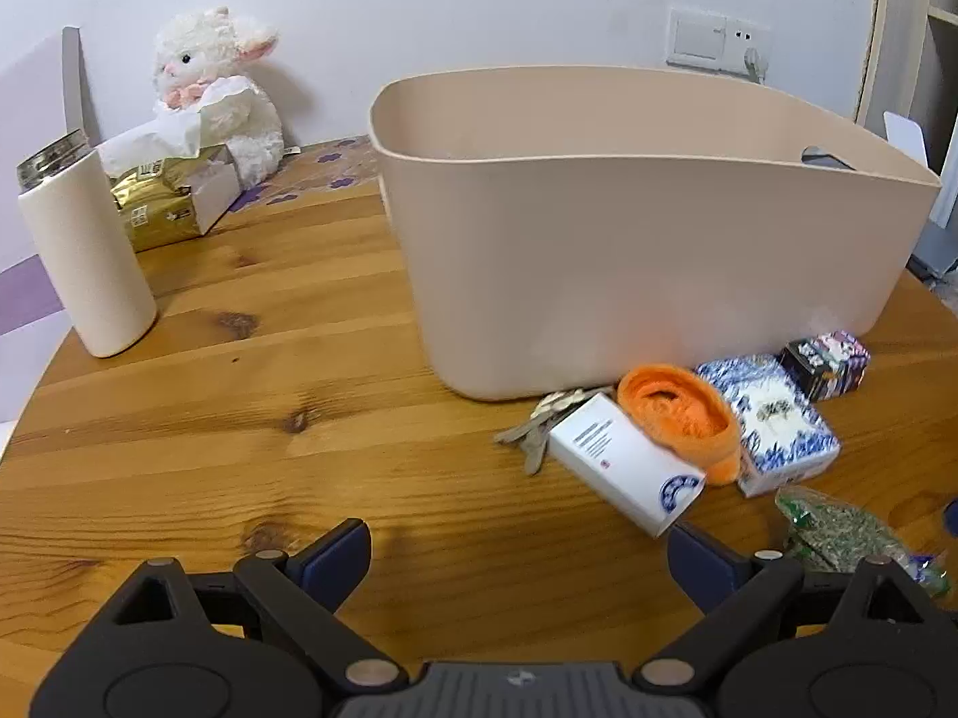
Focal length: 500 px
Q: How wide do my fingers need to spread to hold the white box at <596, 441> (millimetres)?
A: around 29 mm
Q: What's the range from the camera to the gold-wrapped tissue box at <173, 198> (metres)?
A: around 0.349 m
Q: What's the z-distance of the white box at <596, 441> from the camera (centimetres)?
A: around 19.7 cm
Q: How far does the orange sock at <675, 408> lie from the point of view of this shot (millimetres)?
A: around 210 mm
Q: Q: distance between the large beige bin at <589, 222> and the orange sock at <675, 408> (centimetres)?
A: around 9.3 cm
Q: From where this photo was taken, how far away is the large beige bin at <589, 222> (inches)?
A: around 6.2 in
